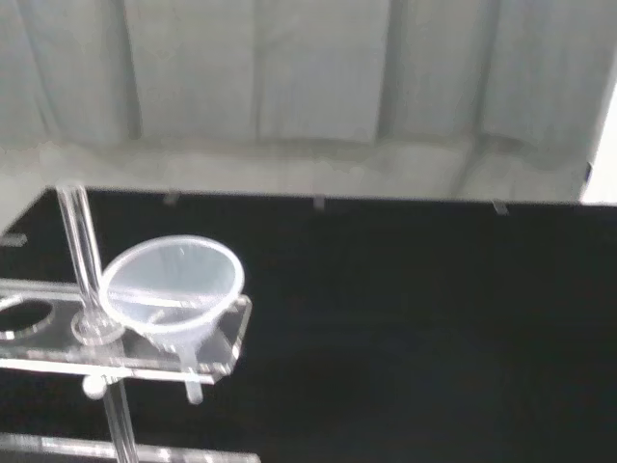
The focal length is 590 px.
the funnel at (174, 283) depth (from camera):
41.0 cm
the point at (570, 357) depth:
67.1 cm
the point at (446, 141) depth estimate:
125.5 cm
the point at (30, 446) vs the point at (387, 40) farther:
The point at (387, 40)
the point at (133, 179) depth estimate:
125.1 cm
